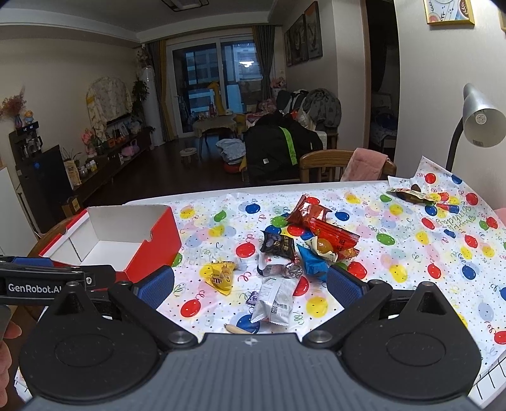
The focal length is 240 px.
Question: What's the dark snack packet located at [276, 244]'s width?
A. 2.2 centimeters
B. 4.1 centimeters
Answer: B

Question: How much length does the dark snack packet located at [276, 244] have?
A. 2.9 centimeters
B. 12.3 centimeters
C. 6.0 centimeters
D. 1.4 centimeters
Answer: C

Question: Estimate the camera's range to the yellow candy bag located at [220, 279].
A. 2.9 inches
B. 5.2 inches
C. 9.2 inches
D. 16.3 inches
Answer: D

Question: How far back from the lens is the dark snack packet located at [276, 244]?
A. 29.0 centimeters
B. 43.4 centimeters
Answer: B

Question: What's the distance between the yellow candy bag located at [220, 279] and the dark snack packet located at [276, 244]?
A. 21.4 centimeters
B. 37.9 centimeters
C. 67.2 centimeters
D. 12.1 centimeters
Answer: D

